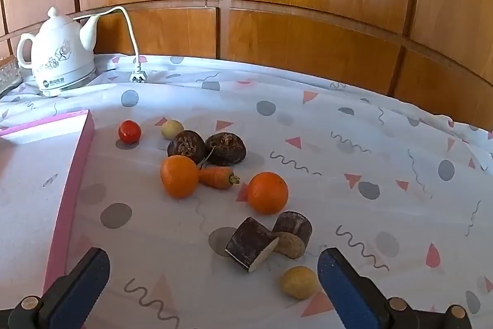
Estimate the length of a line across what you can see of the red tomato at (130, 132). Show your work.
Actual span ≈ 3.2 cm
Opposite edges: (130, 119), (130, 145)
Span in the image = 145 - 119 = 26 px
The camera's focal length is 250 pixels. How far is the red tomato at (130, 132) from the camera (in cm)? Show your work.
Distance from the camera = focal length × actual span / span in the image = 250 × 3.2 / 26 = 30.8 cm
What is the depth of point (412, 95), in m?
0.410
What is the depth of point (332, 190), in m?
0.260
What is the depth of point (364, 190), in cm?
26.0
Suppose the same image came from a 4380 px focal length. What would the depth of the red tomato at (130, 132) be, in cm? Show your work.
Distance from the camera = focal length × actual span / span in the image = 4380 × 3.2 / 26 = 539.1 cm
